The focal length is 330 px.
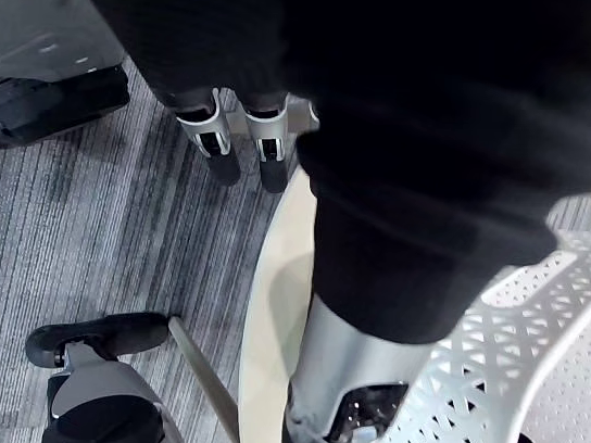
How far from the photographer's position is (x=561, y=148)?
1.61 inches

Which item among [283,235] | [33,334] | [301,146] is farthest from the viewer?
[33,334]

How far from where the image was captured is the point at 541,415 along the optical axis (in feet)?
1.072

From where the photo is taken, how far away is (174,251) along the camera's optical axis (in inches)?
24.17

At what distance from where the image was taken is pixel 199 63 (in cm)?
6.1

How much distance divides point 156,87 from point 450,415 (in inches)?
6.74

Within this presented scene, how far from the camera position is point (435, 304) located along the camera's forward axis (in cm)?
5.8

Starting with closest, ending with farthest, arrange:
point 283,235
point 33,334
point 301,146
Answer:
point 301,146 → point 283,235 → point 33,334

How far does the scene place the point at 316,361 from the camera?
79 mm

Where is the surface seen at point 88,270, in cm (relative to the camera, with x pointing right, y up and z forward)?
(-34.8, -8.5, 56.7)

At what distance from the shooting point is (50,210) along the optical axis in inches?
21.09

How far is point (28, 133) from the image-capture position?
0.413 m

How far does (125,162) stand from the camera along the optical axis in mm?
565

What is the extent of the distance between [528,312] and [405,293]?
0.136 m

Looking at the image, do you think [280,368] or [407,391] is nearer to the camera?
[407,391]

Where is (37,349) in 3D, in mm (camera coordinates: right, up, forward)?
(-407, -203, 526)

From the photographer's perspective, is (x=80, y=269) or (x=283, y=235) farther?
(x=80, y=269)

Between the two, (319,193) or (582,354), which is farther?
(582,354)

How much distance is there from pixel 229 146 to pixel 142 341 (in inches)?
21.67

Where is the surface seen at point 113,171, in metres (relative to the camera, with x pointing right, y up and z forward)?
(-0.297, 0.081, 0.560)

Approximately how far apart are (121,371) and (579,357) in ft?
1.571

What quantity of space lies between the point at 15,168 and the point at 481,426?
25.34 inches

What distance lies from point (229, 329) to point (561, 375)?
56.0 centimetres
